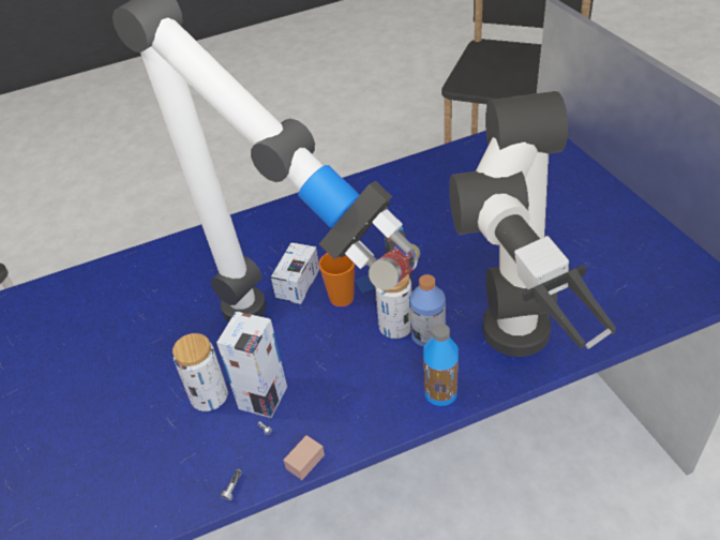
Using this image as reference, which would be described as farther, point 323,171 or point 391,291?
point 391,291

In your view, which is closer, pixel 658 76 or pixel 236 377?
pixel 236 377

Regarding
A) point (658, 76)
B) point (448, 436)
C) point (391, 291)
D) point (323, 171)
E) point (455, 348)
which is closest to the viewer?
point (323, 171)

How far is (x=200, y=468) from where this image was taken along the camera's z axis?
1295 millimetres

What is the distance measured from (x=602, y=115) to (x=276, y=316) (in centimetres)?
92.2

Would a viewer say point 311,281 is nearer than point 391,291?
No

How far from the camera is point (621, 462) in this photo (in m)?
1.993

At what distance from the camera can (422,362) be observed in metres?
1.433

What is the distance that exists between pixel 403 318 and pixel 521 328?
22.7 centimetres

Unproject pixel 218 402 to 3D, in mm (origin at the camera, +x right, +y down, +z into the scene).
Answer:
(-274, 255, 1375)

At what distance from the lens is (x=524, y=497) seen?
1938mm

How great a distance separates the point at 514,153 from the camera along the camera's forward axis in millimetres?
1166

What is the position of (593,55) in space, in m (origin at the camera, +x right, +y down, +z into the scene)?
(0.545, -0.504, 1.722)

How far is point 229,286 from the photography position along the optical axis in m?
1.452

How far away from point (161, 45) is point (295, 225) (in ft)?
2.337

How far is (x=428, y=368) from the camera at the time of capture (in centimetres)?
129.7

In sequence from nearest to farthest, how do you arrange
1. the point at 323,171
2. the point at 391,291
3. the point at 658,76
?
1. the point at 323,171
2. the point at 391,291
3. the point at 658,76

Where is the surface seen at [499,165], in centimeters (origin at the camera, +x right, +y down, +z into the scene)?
(22.3, -16.7, 116.7)

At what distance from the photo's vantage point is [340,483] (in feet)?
6.570

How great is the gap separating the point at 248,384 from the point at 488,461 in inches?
37.98

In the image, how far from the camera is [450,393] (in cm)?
133.7

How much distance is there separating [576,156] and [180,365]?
114.8cm

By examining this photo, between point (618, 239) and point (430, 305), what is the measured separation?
53.1 cm
